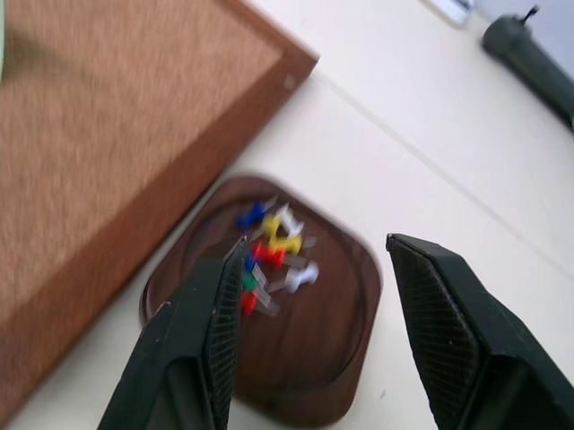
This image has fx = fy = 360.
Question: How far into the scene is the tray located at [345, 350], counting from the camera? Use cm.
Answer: Looking through the camera, the tray located at [345, 350] is about 15.9 centimetres away.

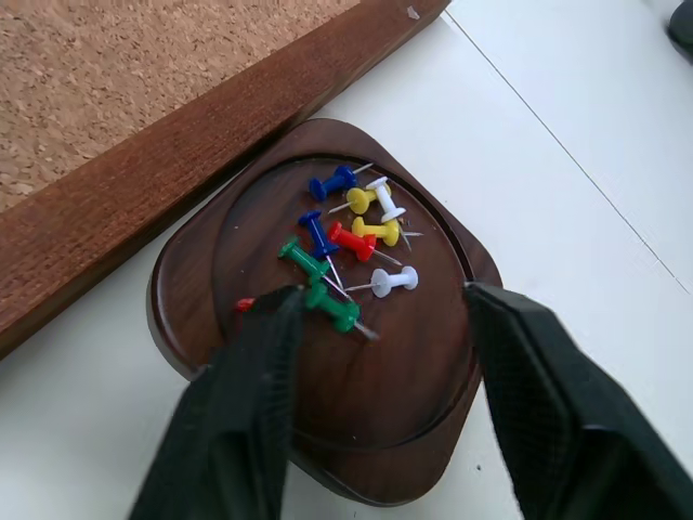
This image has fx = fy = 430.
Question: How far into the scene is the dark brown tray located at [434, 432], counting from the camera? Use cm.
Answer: Looking through the camera, the dark brown tray located at [434, 432] is about 13.9 centimetres away.

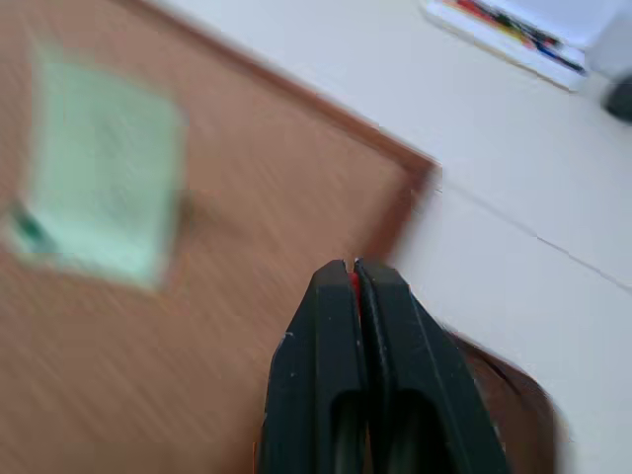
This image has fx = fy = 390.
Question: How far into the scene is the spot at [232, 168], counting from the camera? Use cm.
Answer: Looking through the camera, the spot at [232, 168] is about 18.6 centimetres away.

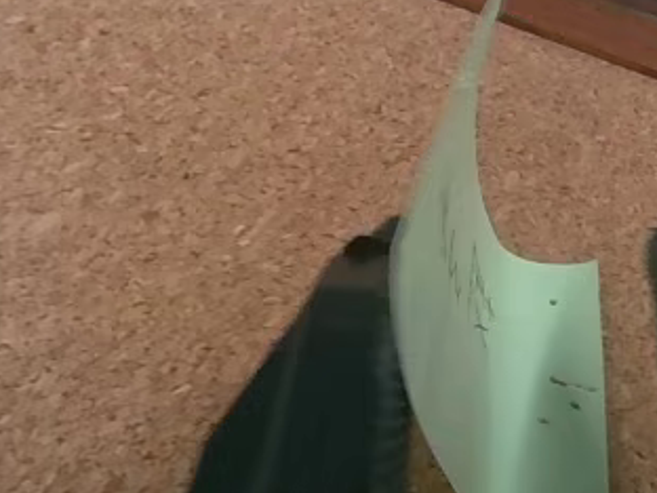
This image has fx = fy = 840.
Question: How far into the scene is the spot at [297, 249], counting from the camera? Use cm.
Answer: Looking through the camera, the spot at [297, 249] is about 14.2 centimetres away.

